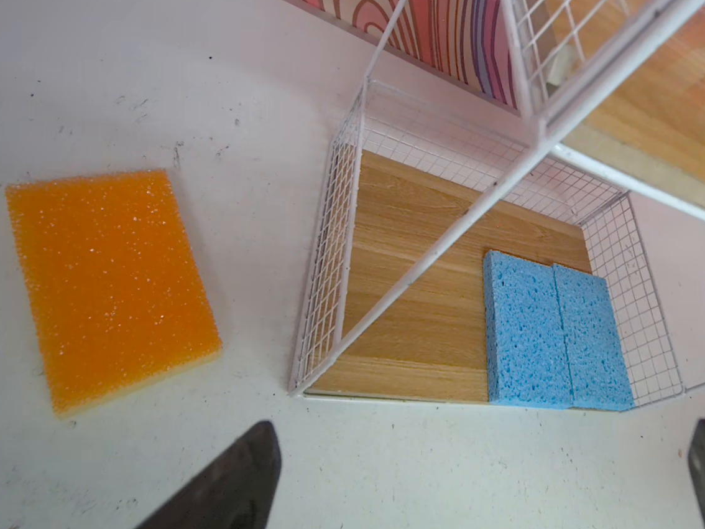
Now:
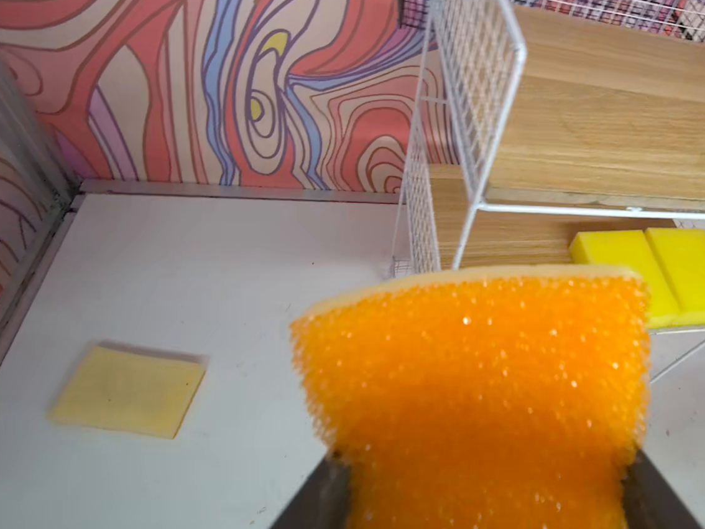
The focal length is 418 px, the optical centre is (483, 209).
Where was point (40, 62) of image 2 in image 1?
out of view
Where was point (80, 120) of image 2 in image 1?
out of view
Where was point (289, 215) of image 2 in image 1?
out of view
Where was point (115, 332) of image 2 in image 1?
out of view
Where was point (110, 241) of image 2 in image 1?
out of view
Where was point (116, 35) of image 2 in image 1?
out of view
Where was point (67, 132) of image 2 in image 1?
out of view
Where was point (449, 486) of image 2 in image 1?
moved
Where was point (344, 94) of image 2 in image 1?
out of view
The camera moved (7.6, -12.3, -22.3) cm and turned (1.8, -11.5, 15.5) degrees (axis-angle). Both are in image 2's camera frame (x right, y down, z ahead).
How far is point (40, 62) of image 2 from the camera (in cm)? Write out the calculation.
In image 1: out of view, so can't triangulate
Depth by eye ≈ 49.5 cm
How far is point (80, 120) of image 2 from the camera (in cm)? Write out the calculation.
In image 1: out of view, so can't triangulate
Depth by eye ≈ 55.5 cm
